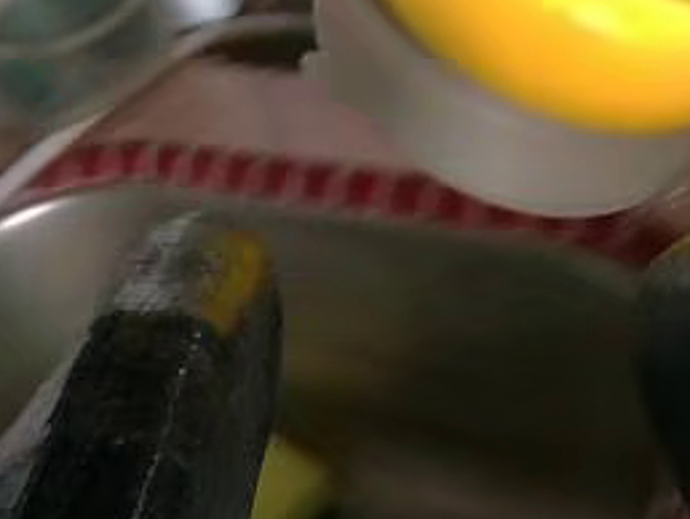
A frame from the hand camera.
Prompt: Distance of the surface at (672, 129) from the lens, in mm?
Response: 222 millimeters

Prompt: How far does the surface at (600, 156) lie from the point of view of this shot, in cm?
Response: 22.9 centimeters

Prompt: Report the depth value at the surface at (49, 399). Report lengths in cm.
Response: 7.3 centimeters

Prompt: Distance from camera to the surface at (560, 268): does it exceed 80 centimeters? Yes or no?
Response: no

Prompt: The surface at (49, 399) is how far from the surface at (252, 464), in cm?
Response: 2.3 centimeters

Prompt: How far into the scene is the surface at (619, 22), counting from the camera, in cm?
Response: 20.2 centimeters

